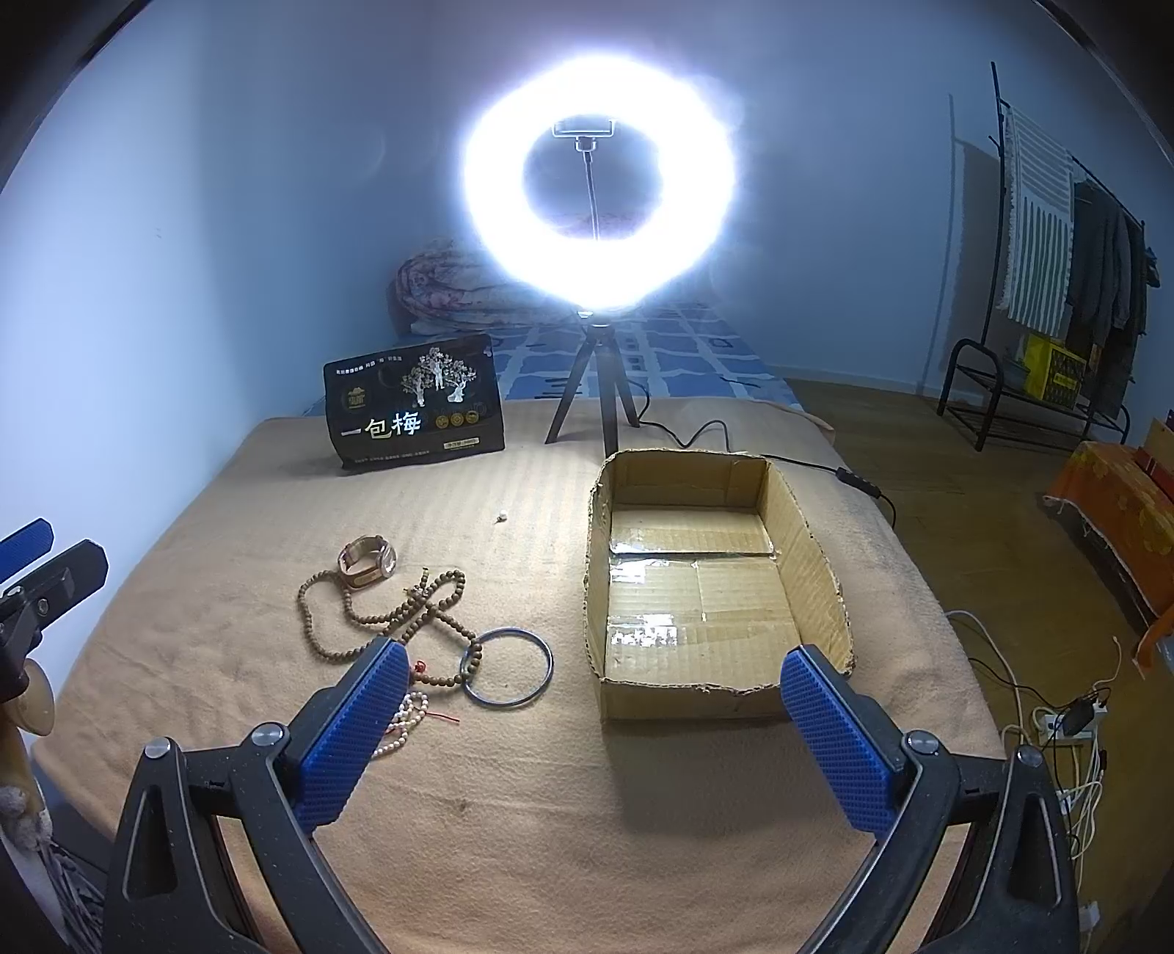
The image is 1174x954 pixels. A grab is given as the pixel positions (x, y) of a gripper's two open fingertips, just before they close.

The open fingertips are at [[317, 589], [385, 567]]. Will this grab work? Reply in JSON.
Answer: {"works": false, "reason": "finger_hits_object"}

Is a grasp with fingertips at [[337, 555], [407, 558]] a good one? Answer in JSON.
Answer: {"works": true}

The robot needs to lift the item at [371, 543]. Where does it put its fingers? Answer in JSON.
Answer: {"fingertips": [[329, 581], [403, 547]]}

